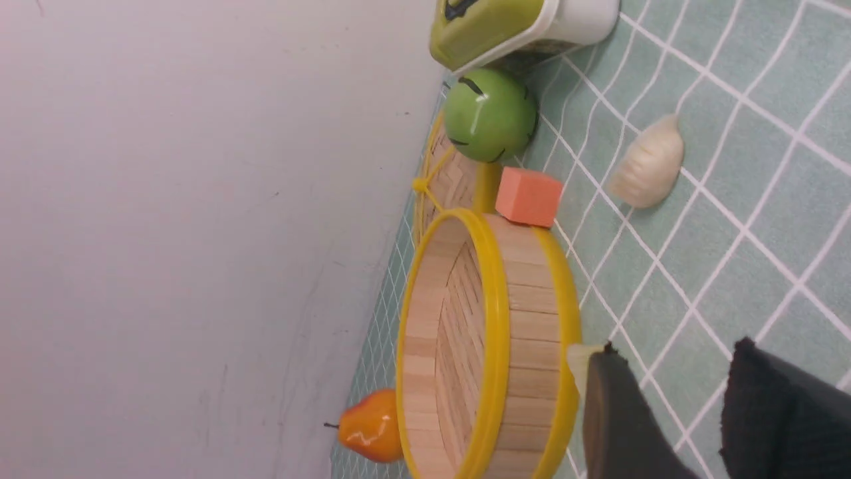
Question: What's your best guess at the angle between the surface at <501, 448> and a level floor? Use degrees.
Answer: 87

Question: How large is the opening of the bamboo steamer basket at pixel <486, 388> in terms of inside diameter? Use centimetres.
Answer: 21.8

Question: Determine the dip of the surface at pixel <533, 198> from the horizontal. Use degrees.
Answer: 88

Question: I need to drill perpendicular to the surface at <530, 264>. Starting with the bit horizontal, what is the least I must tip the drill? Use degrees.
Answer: 2

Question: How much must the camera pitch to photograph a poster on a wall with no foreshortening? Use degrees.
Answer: 18

